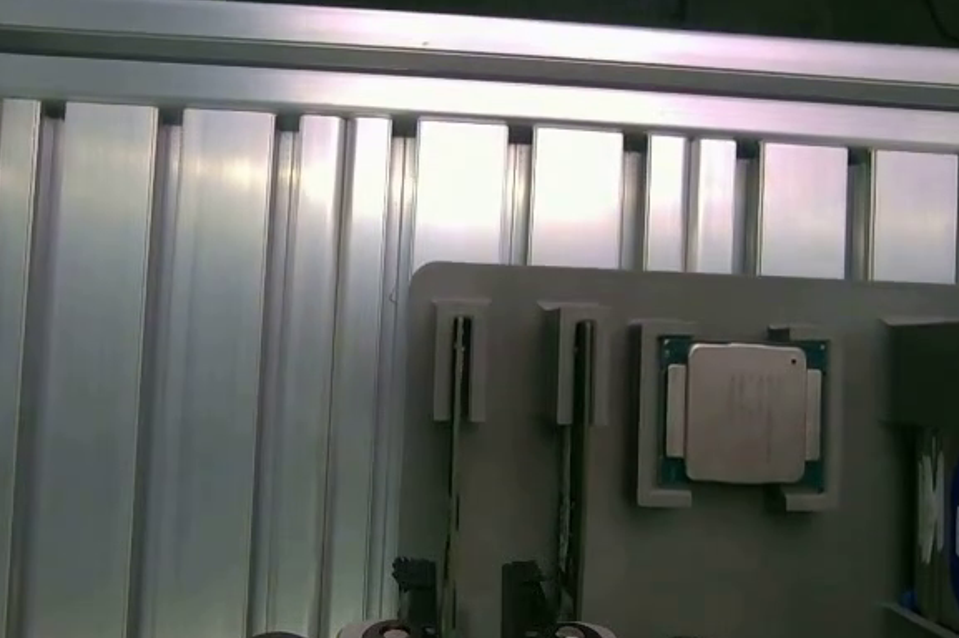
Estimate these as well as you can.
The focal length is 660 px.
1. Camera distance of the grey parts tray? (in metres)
0.213
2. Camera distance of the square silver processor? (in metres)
0.201
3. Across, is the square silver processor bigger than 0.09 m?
no
